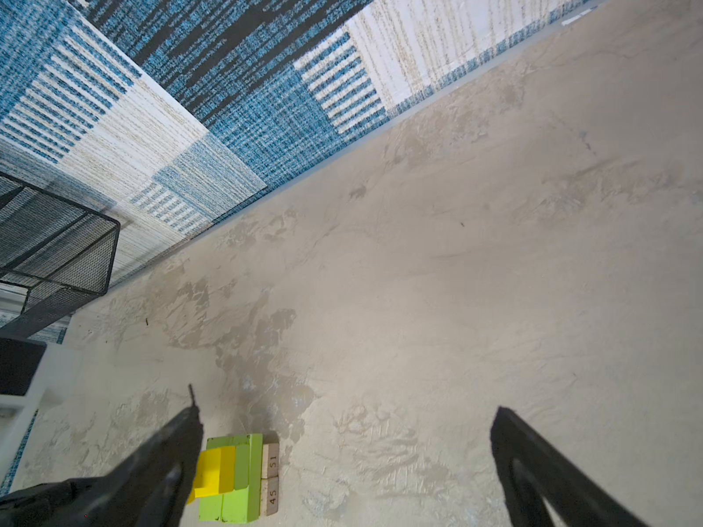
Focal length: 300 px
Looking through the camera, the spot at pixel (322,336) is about 12.0in away.
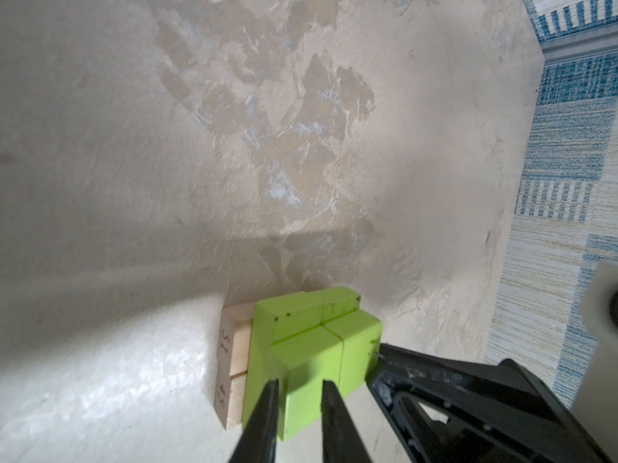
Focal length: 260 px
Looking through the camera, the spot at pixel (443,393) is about 4.7in away.
